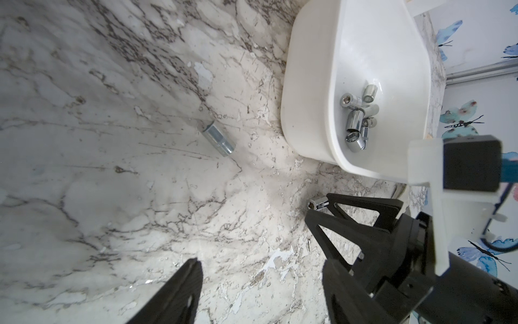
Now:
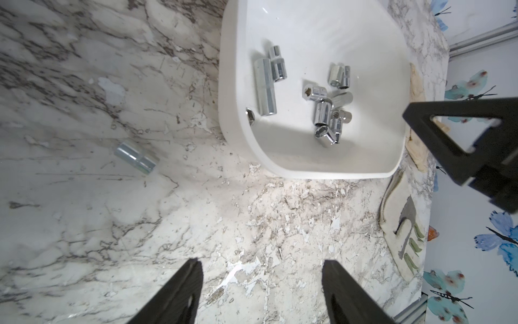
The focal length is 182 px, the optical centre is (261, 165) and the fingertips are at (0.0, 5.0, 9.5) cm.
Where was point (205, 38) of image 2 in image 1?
[276, 39]
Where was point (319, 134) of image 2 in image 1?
[349, 139]
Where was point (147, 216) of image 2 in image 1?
[216, 195]
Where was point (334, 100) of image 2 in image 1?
[365, 110]
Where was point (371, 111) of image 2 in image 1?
[391, 124]
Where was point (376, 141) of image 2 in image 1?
[394, 150]
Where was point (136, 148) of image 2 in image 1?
[219, 131]
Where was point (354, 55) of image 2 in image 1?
[383, 73]
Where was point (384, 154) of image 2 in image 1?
[402, 163]
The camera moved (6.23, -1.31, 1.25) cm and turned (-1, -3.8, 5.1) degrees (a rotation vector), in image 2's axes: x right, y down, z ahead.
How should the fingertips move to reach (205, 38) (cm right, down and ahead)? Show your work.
In image 1: (276, 39)
Lens distortion: small
With the camera's turn undone = (276, 39) rotated by (1, 3.8, -5.1) degrees = (277, 32)
Disparity in x = 277 - 205 = 72 px
Pixels from centre = 277 - 261 = 16 px
Depth = (focal length · move right - pixels from centre · move ahead) / disparity = (182 · 6.23 - 16 · 1.25) / 72 = (1133.86 - 20) / 72 = 1113.86 / 72 = 15.5 cm
Right of the camera ≈ -4.7 cm
Down from the camera ≈ -10.2 cm
From the fingertips = (right, down, depth) - fingertips = (-4.7, -10.2, 15.5) - (0.0, 5.0, 9.5) = (-4.7, -15.2, 6.0) cm
Would the fingertips close on that exact spot? no
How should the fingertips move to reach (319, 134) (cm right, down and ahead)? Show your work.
In image 1: (349, 139)
Lens distortion: small
With the camera's turn undone = (349, 139) rotated by (1, 3.8, -5.1) degrees = (362, 126)
Disparity in x = 362 - 319 = 43 px
Pixels from centre = 362 - 261 = 101 px
Depth = (focal length · move right - pixels from centre · move ahead) / disparity = (182 · 6.23 - 101 · 1.25) / 43 = (1133.86 - 126.25) / 43 = 1007.61 / 43 = 23.4 cm
Right of the camera ≈ 7.5 cm
Down from the camera ≈ -3.6 cm
From the fingertips = (right, down, depth) - fingertips = (7.5, -3.6, 23.4) - (0.0, 5.0, 9.5) = (7.5, -8.6, 13.9) cm
Would the fingertips close on that exact spot? no
